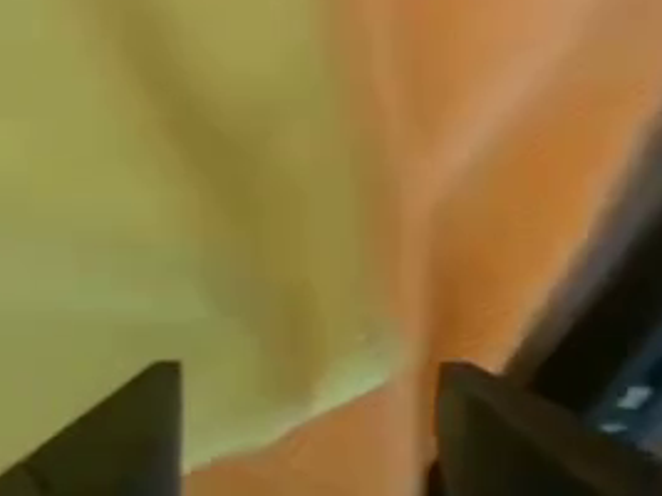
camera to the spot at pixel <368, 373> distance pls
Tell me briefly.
Somewhere near 0.170 m.
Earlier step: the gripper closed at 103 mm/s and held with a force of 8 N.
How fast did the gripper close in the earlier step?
103 mm/s
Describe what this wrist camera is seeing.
This is a blurry close-up of soft, cloth-like material, with a yellow-green piece on the left and orange material beside and below it. A dark object with small pale marks is partly visible at the right edge. Two dark gripper fingers reach in from the bottom corners.
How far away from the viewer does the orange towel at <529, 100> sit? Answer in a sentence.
I'd say 0.157 m.
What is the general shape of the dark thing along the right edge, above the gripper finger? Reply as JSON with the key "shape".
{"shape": "long diagonal band, cut off by the edge of the photo"}
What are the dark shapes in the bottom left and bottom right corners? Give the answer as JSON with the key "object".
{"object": "gripper fingers"}
